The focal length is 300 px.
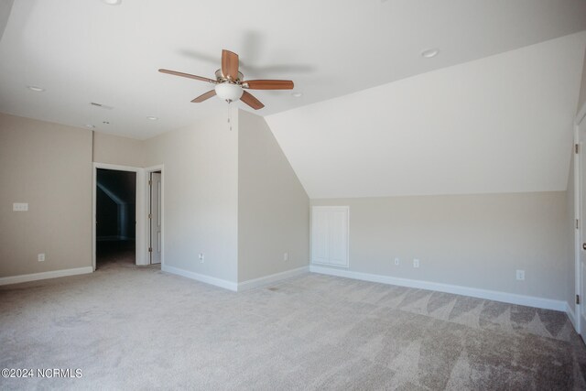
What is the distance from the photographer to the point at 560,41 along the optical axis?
2467mm

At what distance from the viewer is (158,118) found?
472 centimetres

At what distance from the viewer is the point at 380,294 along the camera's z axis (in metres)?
4.09

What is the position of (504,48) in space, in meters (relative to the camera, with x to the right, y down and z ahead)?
(1.85, -1.29, 2.62)

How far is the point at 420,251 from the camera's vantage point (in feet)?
14.4

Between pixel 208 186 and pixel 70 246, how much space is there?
9.23 ft

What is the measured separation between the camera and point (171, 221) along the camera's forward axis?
17.7 feet

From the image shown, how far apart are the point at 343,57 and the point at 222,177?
2.46 meters

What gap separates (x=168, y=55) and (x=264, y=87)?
973 mm

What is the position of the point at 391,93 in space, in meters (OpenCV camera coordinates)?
(1.13, -1.17, 3.45)

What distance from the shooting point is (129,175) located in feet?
28.4

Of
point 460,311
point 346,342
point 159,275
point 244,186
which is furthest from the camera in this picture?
point 159,275

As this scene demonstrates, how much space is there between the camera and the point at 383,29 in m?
2.40

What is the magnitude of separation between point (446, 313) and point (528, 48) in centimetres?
272

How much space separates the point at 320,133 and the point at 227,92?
6.36ft

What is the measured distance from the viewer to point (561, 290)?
3424 millimetres

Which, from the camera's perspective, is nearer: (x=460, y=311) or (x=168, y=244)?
(x=460, y=311)

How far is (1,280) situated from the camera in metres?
4.55

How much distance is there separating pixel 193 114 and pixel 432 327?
163 inches

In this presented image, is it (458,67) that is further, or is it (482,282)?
(482,282)

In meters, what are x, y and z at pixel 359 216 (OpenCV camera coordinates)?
(1.12, 0.35, 5.04)

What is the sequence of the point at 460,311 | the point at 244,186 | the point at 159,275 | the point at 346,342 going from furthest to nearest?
the point at 159,275 → the point at 244,186 → the point at 460,311 → the point at 346,342

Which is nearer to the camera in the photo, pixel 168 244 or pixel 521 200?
pixel 521 200
